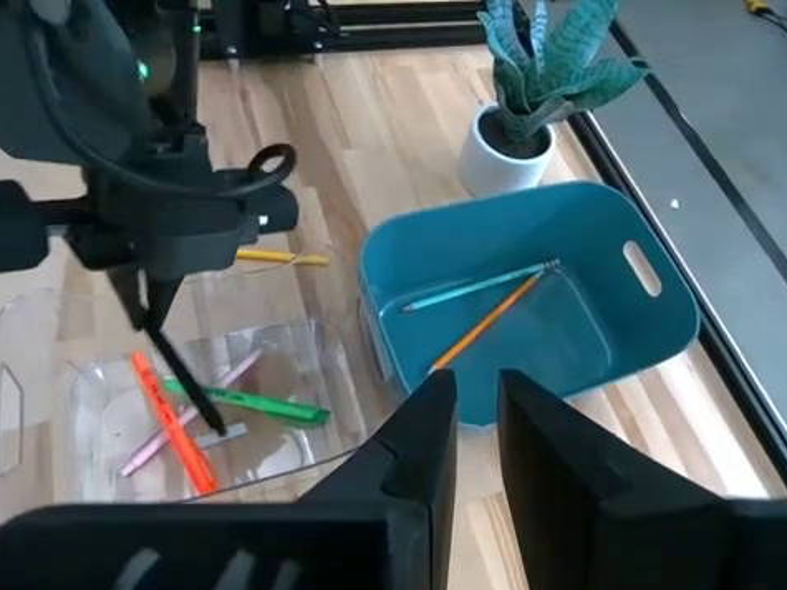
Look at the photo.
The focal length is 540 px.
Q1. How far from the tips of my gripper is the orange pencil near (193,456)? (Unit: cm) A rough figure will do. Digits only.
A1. 40

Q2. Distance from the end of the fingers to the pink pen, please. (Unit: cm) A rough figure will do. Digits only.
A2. 42

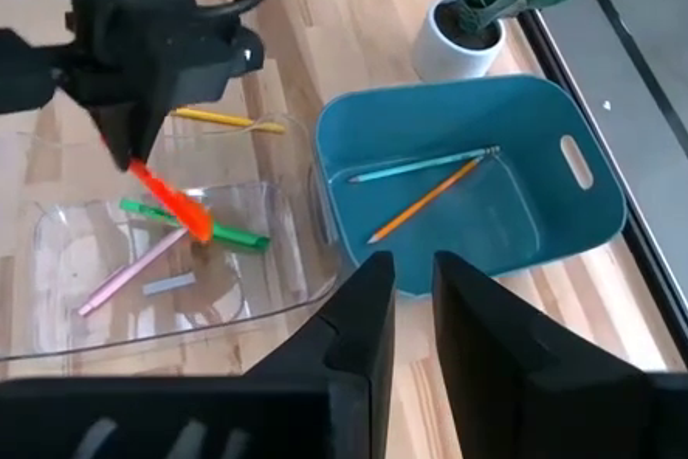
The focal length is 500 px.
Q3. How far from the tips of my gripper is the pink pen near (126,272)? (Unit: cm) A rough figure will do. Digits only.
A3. 41

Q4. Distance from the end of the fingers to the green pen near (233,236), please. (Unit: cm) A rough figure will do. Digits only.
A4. 40

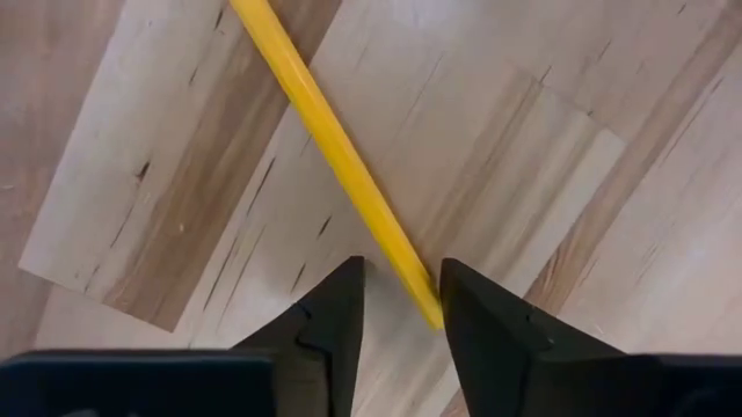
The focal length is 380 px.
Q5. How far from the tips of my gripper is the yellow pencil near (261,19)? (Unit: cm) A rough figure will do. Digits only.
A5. 8

